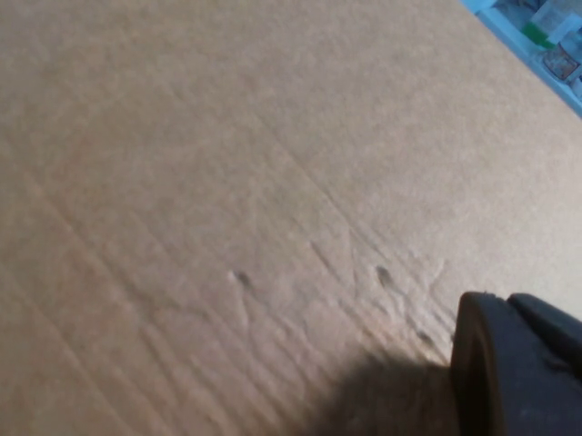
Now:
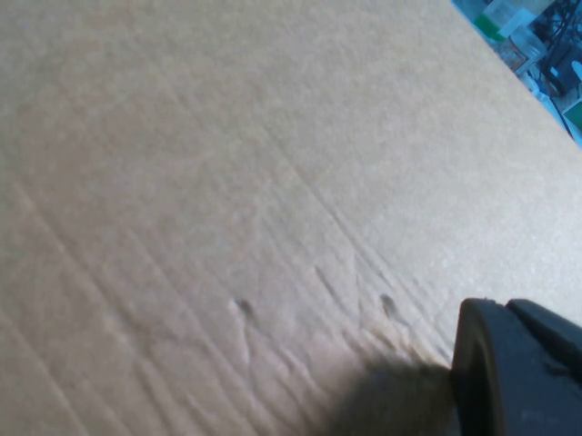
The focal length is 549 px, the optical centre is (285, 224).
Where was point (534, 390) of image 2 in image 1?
on the gripper
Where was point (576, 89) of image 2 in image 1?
out of view
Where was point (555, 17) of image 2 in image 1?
out of view
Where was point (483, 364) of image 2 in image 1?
on the gripper
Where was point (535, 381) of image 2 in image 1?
on the gripper
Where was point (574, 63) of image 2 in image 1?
out of view
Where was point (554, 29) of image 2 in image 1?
out of view
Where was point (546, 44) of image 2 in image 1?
out of view
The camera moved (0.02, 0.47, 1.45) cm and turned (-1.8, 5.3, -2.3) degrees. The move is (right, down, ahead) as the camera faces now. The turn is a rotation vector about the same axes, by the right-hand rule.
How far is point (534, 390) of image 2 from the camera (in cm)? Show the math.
Same point in image 1: it moves with the camera, so can't triangulate
Depth by eye ~ 8.0 cm
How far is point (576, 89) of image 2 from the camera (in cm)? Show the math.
Same point in image 1: out of view, so can't triangulate
Depth by eye ~ 106.7 cm
